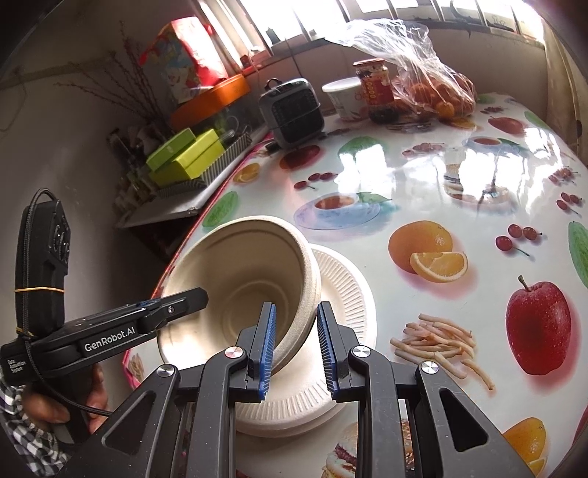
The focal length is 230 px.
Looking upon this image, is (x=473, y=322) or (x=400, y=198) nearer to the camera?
(x=473, y=322)

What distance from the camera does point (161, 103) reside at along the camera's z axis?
67.4 centimetres

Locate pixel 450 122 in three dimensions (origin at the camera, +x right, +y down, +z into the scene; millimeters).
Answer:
(297, -241, 301)

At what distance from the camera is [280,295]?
18.3 cm

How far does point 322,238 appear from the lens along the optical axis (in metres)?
0.25

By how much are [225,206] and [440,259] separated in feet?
1.16

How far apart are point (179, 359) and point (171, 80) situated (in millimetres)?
822

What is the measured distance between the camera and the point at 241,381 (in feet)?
0.23

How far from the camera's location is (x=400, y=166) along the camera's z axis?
0.27 metres

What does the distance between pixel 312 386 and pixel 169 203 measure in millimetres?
658

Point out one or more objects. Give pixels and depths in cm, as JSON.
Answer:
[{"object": "bowls", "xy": [239, 279], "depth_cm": 19.7}, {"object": "plates", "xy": [342, 294], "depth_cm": 18.0}]

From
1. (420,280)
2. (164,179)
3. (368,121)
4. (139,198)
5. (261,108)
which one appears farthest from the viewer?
(139,198)

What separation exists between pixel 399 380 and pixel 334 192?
0.846 ft

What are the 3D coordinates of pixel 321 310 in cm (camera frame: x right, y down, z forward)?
(1.4, 3.1, 11.3)

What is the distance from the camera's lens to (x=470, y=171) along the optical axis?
0.21 meters

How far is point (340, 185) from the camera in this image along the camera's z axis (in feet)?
0.97

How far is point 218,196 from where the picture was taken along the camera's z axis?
17.76 inches

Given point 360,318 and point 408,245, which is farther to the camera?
point 408,245
